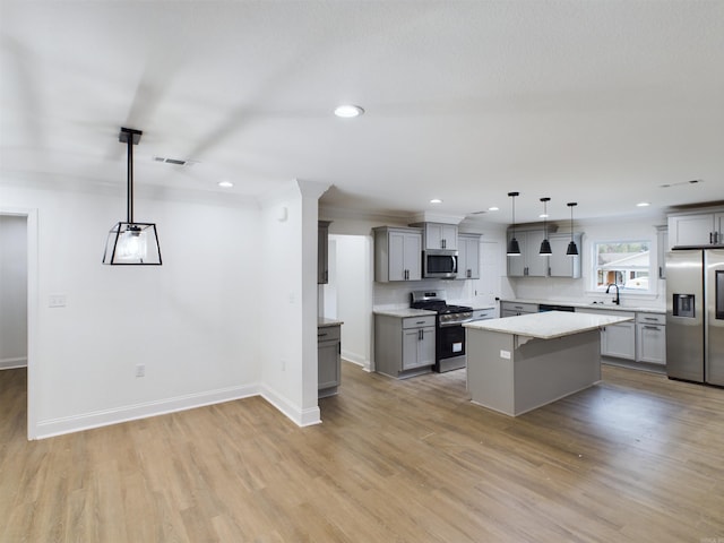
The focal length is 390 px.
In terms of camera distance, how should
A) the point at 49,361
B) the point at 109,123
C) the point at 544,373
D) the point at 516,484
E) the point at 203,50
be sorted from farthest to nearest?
the point at 544,373
the point at 49,361
the point at 516,484
the point at 109,123
the point at 203,50

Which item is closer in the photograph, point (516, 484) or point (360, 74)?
point (360, 74)

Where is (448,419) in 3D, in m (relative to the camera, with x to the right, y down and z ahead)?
(0.89, 1.52, 3.98)

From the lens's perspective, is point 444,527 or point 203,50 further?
point 444,527

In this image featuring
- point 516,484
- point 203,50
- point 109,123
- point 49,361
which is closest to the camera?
point 203,50

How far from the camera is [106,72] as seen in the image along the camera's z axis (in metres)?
1.71

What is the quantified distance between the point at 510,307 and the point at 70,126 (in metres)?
7.03

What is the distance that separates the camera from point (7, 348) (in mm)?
6070

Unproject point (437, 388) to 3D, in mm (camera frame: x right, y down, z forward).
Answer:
(971, 1512, 5000)

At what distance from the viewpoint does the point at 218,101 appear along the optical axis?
2.00 m

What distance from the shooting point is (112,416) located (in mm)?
3928

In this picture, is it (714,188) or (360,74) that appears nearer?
(360,74)

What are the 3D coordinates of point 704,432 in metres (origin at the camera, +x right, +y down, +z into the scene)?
(3.19, 1.50, 3.61)

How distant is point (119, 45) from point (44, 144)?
1746 millimetres

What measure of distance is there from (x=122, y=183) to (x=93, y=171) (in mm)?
466

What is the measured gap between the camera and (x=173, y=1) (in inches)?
49.7

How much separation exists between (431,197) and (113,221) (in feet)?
11.5

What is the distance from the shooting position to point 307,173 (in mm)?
3484

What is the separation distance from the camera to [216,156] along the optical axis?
9.85 feet

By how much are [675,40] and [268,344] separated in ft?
14.0

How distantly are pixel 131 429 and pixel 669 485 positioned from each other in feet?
14.9

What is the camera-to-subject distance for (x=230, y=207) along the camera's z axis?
457 cm

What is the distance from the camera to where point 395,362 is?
545 cm
